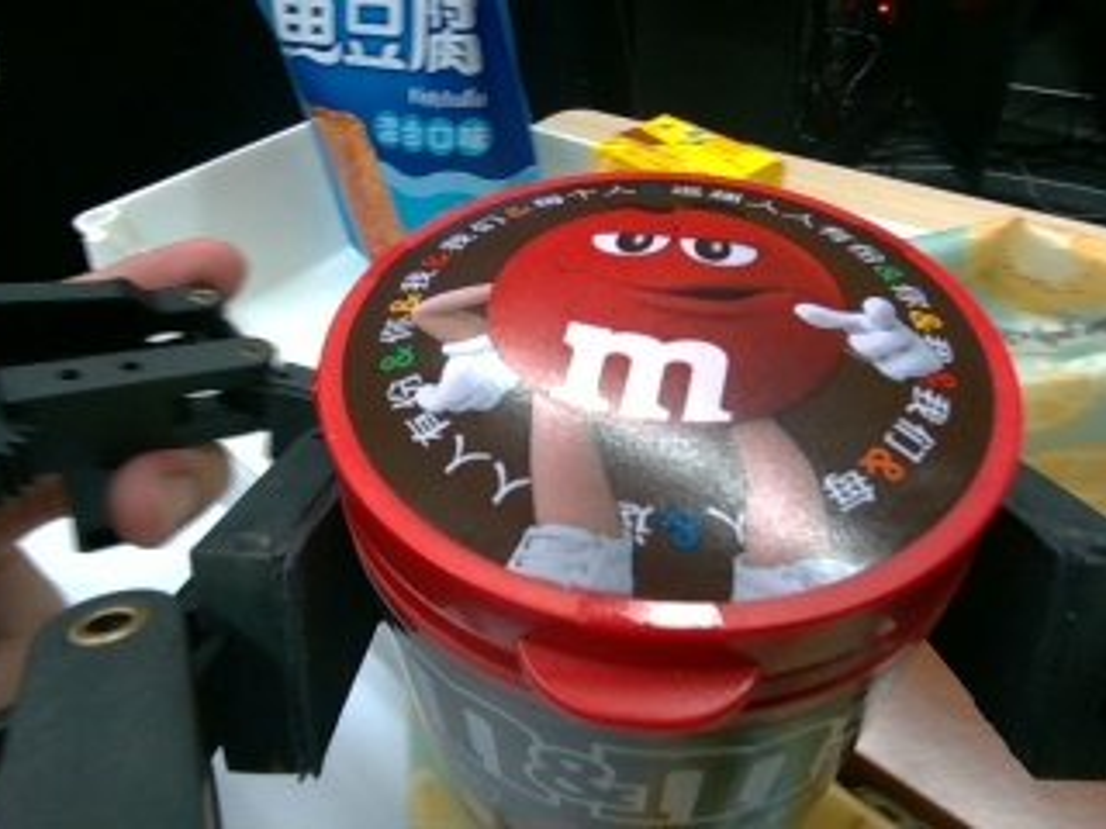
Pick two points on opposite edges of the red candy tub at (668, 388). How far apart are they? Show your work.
Real size ~ 5.4 cm
Opposite edges: (347, 500), (1000, 500)
Size in pixels = 1000 - 347 = 653 px
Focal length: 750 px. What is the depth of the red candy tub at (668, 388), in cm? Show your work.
Depth = focal length * real size / size in pixels = 750 * 5.4 / 653 = 6.2 cm
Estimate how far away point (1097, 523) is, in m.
0.072
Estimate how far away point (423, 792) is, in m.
0.146
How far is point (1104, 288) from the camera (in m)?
0.192
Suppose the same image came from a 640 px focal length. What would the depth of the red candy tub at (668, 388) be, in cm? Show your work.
Depth = focal length * real size / size in pixels = 640 * 5.4 / 653 = 5.3 cm
